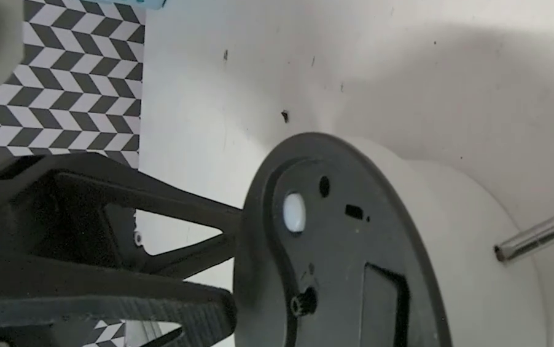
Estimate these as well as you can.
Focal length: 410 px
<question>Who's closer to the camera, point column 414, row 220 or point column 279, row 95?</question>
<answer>Point column 414, row 220</answer>
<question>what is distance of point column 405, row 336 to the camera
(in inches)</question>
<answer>3.6 in</answer>
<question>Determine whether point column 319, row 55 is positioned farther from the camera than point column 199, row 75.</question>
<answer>Nope</answer>
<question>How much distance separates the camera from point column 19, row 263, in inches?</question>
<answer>5.7 in</answer>
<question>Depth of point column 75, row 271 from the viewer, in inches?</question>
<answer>5.8 in</answer>
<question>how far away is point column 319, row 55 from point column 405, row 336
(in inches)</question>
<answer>6.1 in</answer>
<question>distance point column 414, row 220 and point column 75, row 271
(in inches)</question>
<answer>4.1 in</answer>
